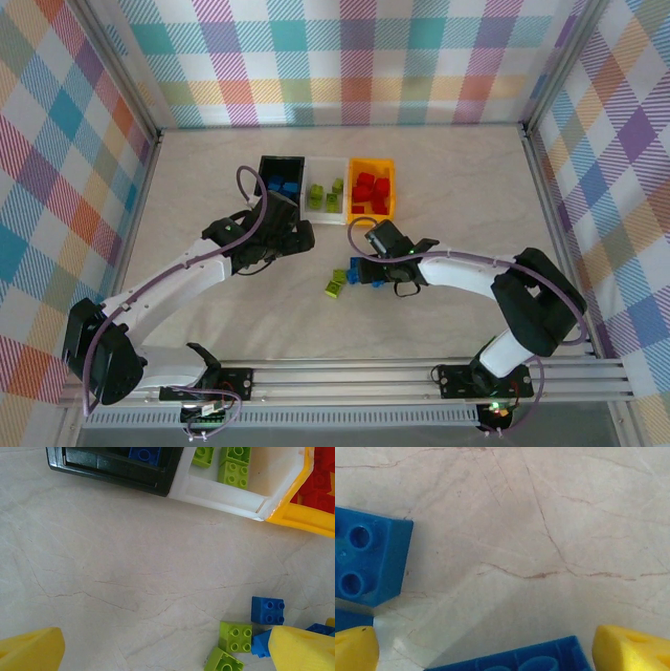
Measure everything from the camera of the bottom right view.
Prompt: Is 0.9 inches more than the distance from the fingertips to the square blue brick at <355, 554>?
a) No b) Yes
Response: a

